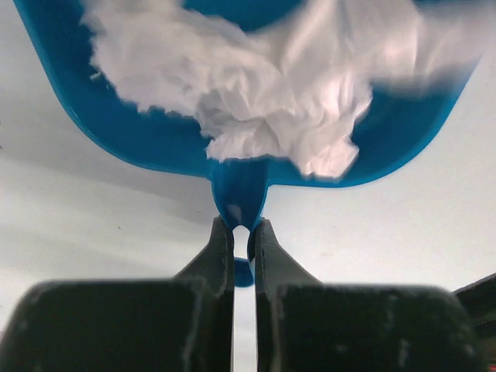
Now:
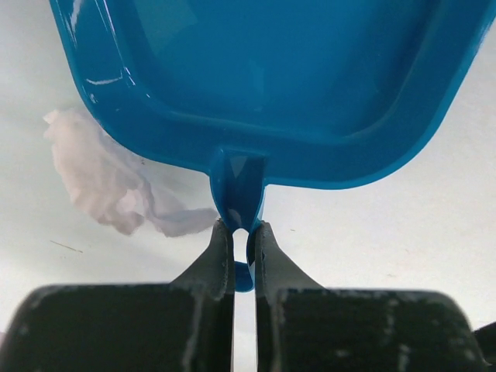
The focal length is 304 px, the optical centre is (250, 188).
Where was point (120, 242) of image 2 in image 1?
[23, 238]
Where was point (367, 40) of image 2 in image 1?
out of view
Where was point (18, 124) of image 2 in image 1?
out of view
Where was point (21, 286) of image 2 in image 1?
out of view
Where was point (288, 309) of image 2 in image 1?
on the gripper
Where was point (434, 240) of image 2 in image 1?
[362, 219]
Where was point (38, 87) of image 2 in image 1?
out of view
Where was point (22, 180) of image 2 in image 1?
out of view
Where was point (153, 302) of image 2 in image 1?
on the gripper
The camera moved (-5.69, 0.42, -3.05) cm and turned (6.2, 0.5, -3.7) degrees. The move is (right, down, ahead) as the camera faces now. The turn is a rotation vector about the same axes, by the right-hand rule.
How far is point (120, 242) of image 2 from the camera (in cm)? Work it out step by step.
Match in image 1: (23, 238)
Lens distortion: small
With the camera's turn undone = (23, 238) rotated by (-6.2, -0.5, 3.7) degrees = (10, 258)
Disparity in x = 10 − 120 = -110 px
Pixels from centre = 10 − 250 = -240 px
Depth = (focal length × move right − pixels from centre × move ahead) / disparity = (304 × (-5.69) − (-240) × (-3.05)) / (-110) = (-1729.76 − 732) / (-110) = -2461.76 / (-110) = 22.4 cm
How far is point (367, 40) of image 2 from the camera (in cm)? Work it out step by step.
Match in image 1: out of view, so can't triangulate
Depth by eye ≈ 11.9 cm
